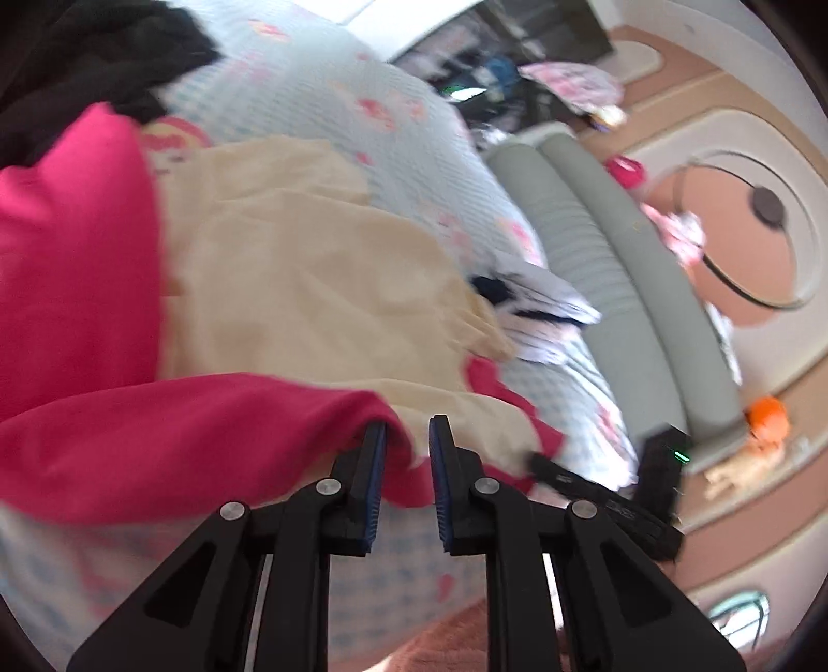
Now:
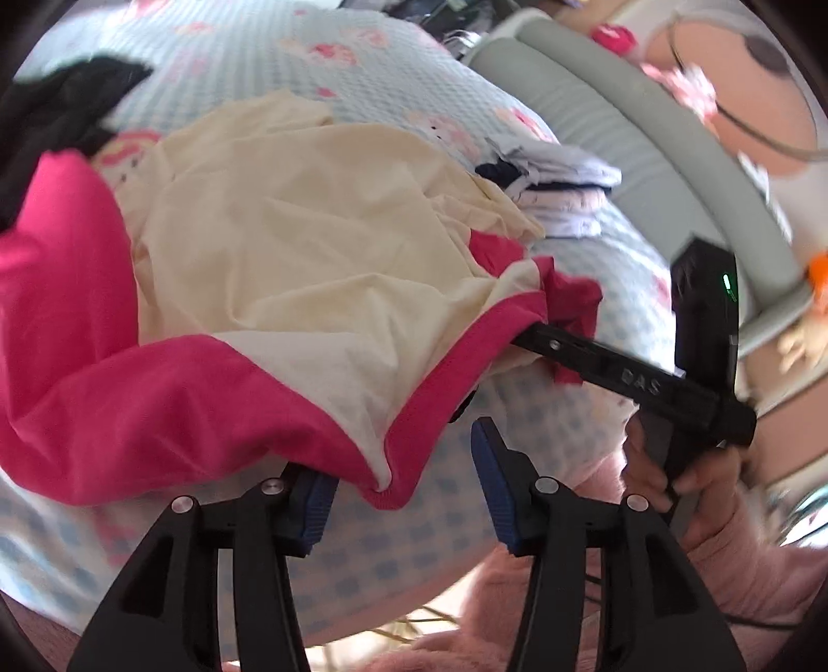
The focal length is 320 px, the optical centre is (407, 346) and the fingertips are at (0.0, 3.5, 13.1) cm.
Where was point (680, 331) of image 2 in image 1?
[640, 482]
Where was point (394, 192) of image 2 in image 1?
[412, 300]
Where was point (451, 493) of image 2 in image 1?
[381, 587]
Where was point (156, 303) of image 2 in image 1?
[183, 351]
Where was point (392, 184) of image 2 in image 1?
[411, 290]
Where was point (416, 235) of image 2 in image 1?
[421, 346]
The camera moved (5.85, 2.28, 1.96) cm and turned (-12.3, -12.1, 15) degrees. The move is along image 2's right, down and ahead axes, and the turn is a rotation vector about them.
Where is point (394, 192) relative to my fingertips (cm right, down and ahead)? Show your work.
In image 1: (412, 300)
Lens distortion: small
With the camera's turn undone = (412, 300) rotated by (12.3, 12.1, -15) degrees = (460, 216)
Shift in x = 460 - 394 = 66 px
Pixels from centre = 460 - 407 = 53 px
Depth = (focal length * move right - pixels from centre * move ahead) / shift = (320 * 5.85 - 53 * 1.96) / 66 = (1872 - 103.88) / 66 = 1768.12 / 66 = 26.8 cm
Right of the camera ≈ -1.1 cm
Down from the camera ≈ -14.1 cm
From the fingertips = (right, down, depth) - fingertips = (-1.1, -14.1, 26.8) - (0.0, 3.5, 13.1) = (-1.1, -17.6, 13.7) cm
Would closing now pinch that exact spot? no
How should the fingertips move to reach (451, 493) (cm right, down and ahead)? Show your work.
In image 1: (381, 587)
Lens distortion: too large to triangulate
Depth by eye ≈ 21.6 cm
Right of the camera ≈ 3.2 cm
Down from the camera ≈ 10.8 cm
From the fingertips = (right, down, depth) - fingertips = (3.2, 10.8, 21.6) - (0.0, 3.5, 13.1) = (3.2, 7.3, 8.5) cm
Would closing now pinch that exact spot? no
